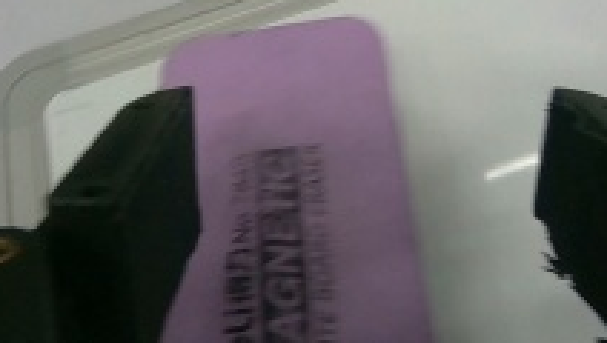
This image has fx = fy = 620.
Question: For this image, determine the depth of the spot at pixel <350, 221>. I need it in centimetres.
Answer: 11.0 centimetres.

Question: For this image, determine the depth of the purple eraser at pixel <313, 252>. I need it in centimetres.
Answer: 10.7 centimetres.

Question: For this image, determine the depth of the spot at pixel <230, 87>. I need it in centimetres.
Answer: 12.8 centimetres.

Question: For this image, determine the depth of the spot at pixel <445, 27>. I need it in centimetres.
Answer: 16.5 centimetres.

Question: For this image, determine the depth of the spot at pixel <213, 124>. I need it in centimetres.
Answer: 12.7 centimetres.

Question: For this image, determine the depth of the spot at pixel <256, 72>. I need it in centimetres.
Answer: 12.9 centimetres.

